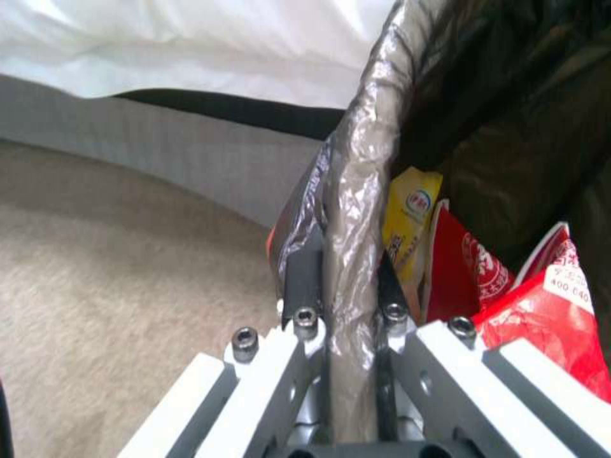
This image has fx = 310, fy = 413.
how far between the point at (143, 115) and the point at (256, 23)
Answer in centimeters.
About 35.1cm.
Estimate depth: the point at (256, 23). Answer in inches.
About 10.9in from the camera.
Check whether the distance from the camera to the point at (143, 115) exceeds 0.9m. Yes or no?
No.
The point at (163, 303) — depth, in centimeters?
Maybe 48.4cm.
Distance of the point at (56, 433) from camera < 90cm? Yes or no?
Yes.
